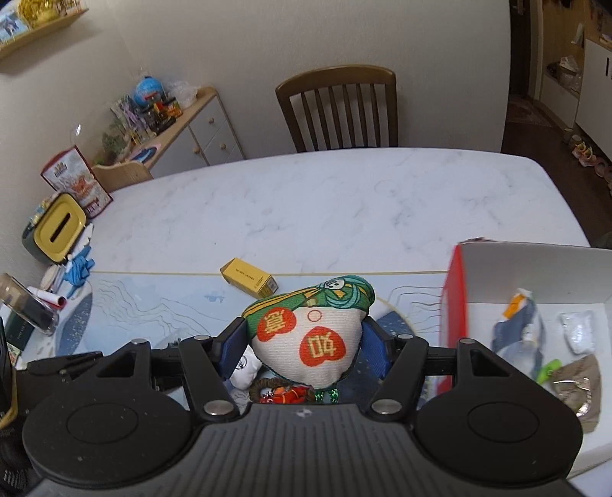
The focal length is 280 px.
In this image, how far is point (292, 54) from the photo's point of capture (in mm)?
923

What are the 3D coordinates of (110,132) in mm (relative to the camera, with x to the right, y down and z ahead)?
(-709, -452, 806)

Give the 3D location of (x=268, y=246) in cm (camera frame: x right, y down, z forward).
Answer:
(-5.5, -1.4, 44.1)

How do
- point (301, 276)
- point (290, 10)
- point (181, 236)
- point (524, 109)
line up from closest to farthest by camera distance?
point (301, 276) < point (181, 236) < point (290, 10) < point (524, 109)

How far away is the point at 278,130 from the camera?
4.001 feet

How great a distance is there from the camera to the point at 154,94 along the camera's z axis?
3.114 ft

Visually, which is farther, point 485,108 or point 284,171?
point 485,108

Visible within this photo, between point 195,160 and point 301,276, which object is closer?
point 301,276

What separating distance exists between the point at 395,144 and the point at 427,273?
0.87m

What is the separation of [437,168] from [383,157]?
0.355ft

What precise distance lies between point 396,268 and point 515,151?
6.295 feet

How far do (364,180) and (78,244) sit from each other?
751mm

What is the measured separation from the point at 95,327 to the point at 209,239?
28.7 centimetres

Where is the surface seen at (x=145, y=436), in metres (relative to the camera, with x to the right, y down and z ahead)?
(-0.030, 0.035, 0.041)

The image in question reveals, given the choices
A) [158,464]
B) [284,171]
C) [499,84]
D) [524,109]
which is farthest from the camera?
[524,109]

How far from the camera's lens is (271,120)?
1179 mm

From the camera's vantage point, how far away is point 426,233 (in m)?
0.38

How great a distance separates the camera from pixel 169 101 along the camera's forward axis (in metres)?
0.94

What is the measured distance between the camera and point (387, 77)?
2.715 feet

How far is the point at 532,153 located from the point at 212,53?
2073 mm

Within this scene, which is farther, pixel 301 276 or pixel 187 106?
pixel 187 106

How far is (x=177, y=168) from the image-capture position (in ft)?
2.80

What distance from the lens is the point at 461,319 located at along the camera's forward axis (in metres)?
0.20
